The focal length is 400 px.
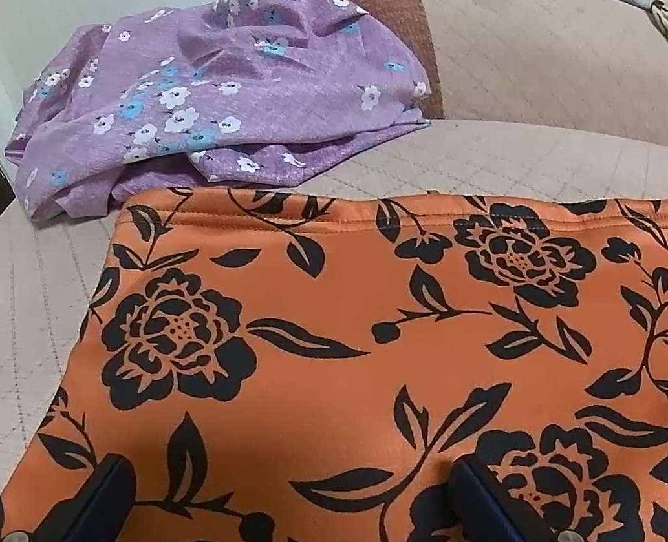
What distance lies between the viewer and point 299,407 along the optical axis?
0.131 m

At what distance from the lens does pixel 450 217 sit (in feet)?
0.680

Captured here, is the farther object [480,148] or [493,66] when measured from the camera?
[493,66]

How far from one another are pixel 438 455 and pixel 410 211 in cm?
13.3

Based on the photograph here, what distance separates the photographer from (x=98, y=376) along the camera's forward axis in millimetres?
139

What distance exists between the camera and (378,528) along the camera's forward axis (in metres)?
0.096

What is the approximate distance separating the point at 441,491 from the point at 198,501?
0.077 m

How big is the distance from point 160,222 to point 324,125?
0.622ft

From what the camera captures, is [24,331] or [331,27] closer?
[24,331]

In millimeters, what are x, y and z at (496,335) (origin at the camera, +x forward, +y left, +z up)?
(149, -66, -23)

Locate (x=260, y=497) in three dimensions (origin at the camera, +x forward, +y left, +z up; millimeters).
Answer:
(105, 21, -69)

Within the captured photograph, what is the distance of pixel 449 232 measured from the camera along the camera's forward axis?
202mm

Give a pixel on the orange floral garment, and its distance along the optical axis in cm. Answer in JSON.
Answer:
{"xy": [420, 368], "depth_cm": 14.1}

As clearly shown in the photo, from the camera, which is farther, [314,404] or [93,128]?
[93,128]

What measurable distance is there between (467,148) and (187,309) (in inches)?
11.84

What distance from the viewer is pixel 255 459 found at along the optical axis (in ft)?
0.379

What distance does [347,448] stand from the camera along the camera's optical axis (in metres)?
0.119

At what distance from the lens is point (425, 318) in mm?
160
